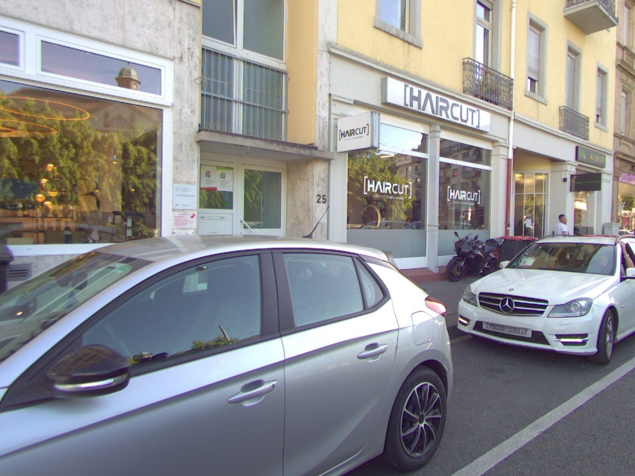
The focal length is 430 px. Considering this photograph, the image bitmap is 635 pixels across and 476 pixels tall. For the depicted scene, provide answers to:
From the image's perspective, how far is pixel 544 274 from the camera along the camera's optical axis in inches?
208

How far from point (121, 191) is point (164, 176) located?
291cm

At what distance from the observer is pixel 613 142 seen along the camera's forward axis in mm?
17278

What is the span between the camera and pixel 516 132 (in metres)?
12.2

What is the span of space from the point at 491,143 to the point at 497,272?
707 cm

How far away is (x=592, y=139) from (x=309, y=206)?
13269 mm

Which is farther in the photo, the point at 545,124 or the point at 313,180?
the point at 545,124

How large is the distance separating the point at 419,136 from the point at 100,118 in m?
7.31

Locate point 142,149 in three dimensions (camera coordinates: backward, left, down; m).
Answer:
(-7.39, 2.98, -1.46)

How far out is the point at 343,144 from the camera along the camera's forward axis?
781cm

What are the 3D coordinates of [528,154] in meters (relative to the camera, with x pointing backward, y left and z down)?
(-14.91, -7.58, -2.89)

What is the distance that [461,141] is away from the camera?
12056mm

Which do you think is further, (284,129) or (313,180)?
(284,129)

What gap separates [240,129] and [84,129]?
5673 millimetres

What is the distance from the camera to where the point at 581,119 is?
49.1ft

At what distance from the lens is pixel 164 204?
6.09 meters

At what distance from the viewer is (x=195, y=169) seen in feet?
20.7

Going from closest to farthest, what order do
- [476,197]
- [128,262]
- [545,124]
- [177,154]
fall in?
[128,262] → [177,154] → [476,197] → [545,124]

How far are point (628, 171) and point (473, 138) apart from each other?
1219 cm

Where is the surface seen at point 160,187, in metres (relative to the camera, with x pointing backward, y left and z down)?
(-6.14, 2.21, -0.69)

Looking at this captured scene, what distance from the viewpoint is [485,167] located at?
11.8 metres

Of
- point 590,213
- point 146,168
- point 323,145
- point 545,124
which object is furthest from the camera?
point 590,213

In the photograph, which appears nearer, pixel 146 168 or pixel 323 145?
pixel 146 168
